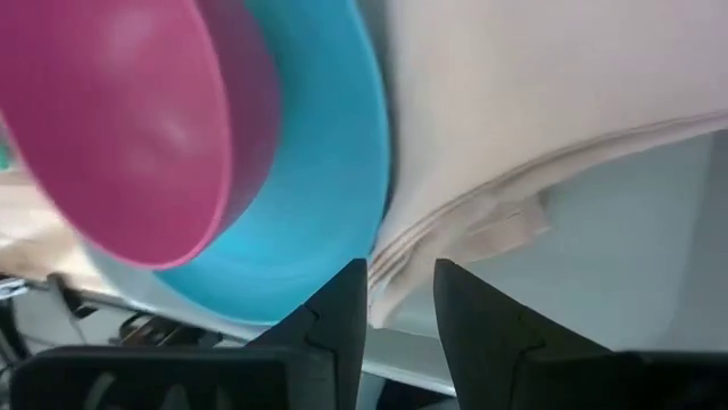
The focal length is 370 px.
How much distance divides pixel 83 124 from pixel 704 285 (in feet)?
1.016

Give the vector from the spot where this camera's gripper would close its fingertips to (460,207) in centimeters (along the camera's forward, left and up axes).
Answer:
(6.2, -3.3, 1.8)

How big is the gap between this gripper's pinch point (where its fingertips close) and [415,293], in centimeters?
11.6

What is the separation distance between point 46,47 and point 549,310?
28.5 centimetres

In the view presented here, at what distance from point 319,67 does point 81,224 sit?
149mm

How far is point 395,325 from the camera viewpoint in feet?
0.769

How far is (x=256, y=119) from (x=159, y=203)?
9.8cm

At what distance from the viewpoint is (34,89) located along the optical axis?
187 millimetres

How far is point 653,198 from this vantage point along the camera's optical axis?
0.149 m

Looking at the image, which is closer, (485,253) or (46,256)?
(485,253)

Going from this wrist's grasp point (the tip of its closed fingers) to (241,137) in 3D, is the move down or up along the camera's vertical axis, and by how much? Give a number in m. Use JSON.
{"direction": "up", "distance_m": 0.044}

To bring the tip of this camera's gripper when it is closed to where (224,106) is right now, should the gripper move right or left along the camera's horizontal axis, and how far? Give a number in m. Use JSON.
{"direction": "left", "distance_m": 0.059}

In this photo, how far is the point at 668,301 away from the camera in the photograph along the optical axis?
0.163 metres

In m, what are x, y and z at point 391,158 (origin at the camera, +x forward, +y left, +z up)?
(0.188, -0.013, 0.025)

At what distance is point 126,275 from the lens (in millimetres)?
341

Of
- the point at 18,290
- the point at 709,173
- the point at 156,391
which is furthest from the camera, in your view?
the point at 18,290

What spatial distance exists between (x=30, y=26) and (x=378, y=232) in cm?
19.5

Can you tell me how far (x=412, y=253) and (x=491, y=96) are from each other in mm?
84

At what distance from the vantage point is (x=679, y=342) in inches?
6.60

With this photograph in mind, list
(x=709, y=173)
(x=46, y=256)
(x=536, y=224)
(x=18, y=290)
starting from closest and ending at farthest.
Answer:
1. (x=709, y=173)
2. (x=536, y=224)
3. (x=46, y=256)
4. (x=18, y=290)

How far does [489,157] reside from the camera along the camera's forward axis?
0.162 metres

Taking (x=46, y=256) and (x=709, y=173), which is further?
(x=46, y=256)

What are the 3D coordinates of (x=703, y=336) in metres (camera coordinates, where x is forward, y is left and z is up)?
(0.162, -0.149, -0.057)

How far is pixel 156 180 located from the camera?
21.3 centimetres

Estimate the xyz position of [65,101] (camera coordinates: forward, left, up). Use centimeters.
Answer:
(19.5, 16.0, 5.6)

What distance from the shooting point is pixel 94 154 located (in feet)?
0.667

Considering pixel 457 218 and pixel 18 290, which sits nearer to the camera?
pixel 457 218
